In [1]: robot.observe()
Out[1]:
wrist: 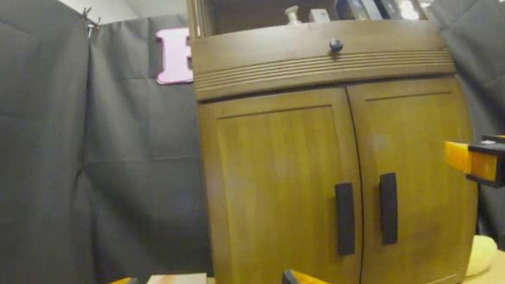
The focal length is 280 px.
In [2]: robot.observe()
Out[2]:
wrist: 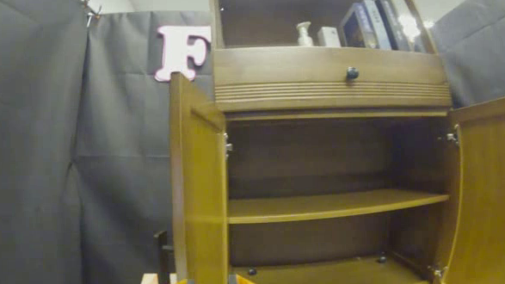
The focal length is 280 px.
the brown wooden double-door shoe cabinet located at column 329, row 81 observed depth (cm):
59.2
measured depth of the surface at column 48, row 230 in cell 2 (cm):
73.2
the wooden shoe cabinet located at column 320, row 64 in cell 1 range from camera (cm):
54.2
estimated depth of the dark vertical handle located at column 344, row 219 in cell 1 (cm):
47.3
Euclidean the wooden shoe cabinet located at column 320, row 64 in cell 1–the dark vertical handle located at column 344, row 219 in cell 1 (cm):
34.8
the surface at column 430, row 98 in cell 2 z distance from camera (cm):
59.6
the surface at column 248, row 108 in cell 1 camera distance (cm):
53.1
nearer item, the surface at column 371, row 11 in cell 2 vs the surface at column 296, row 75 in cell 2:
surface at column 296, row 75 in cell 2
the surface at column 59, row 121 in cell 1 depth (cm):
96.0
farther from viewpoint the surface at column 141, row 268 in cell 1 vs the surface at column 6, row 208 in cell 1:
surface at column 141, row 268 in cell 1
